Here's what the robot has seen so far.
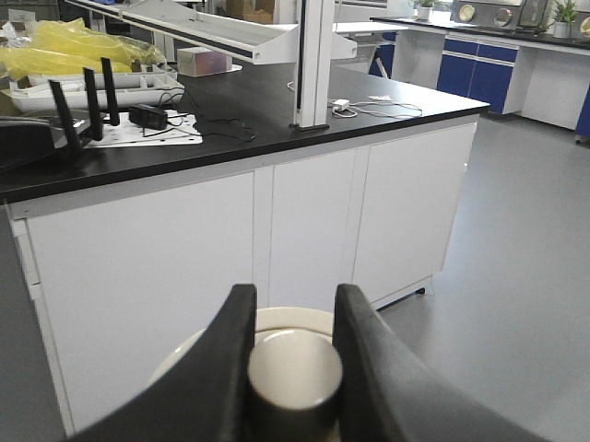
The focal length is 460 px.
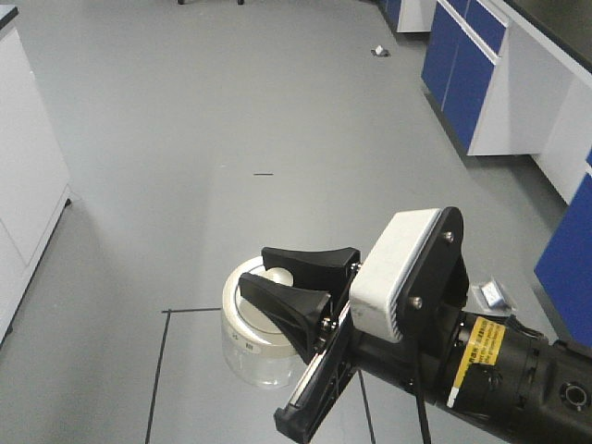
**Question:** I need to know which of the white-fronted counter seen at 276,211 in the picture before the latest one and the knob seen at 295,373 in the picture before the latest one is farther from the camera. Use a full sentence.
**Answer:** Between the knob seen at 295,373 in the picture before the latest one and the white-fronted counter seen at 276,211 in the picture before the latest one, the one that lies farther from the camera is the white-fronted counter.

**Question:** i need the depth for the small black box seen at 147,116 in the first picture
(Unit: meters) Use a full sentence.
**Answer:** The small black box seen at 147,116 in the first picture is at a depth of 1.13 meters.

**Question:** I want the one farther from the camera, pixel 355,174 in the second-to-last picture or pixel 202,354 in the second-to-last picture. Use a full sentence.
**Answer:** Out of pixel 355,174 in the second-to-last picture and pixel 202,354 in the second-to-last picture, the one further from the camera is pixel 355,174 in the second-to-last picture.

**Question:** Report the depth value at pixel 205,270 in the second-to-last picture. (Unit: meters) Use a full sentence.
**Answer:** The range from the camera to pixel 205,270 in the second-to-last picture is 1.17 meters.

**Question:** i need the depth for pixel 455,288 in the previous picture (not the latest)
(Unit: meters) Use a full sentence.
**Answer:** Looking through the camera, pixel 455,288 in the previous picture (not the latest) is about 1.92 meters away.

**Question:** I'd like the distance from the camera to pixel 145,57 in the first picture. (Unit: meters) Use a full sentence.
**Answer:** The image puts pixel 145,57 in the first picture at a depth of 1.79 meters.

